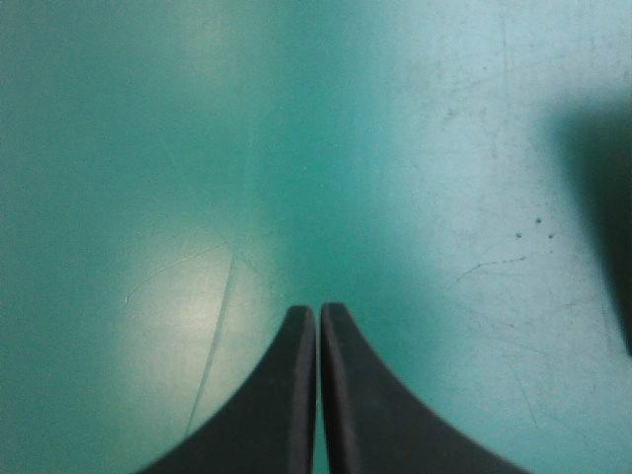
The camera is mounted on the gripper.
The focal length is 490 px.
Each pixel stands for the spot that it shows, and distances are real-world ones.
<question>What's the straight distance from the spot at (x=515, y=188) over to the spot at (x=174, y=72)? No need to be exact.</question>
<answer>0.23 m</answer>
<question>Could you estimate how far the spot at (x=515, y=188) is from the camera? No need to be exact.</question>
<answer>0.28 m</answer>
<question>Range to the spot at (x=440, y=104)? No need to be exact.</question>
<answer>0.30 m</answer>
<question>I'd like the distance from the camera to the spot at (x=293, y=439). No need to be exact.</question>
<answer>0.07 m</answer>
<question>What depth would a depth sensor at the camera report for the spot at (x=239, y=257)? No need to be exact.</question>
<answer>0.31 m</answer>
